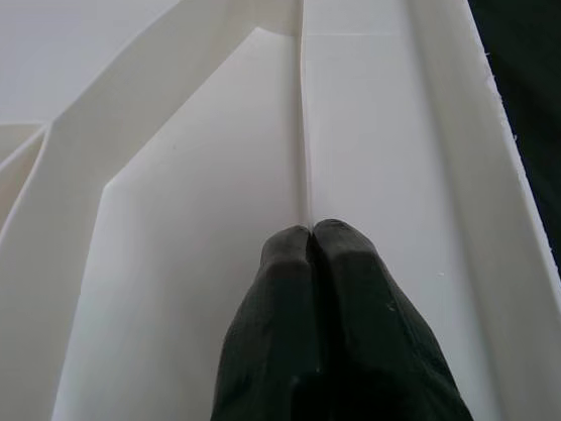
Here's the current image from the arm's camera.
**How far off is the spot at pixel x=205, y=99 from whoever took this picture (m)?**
0.158 m

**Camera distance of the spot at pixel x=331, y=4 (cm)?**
17.0 cm

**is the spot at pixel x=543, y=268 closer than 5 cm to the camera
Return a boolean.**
false

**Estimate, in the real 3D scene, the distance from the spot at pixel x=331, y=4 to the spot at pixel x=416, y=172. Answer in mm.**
86 mm

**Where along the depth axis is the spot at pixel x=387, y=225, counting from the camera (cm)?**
11.8 cm

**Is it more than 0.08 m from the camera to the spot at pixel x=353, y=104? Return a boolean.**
true

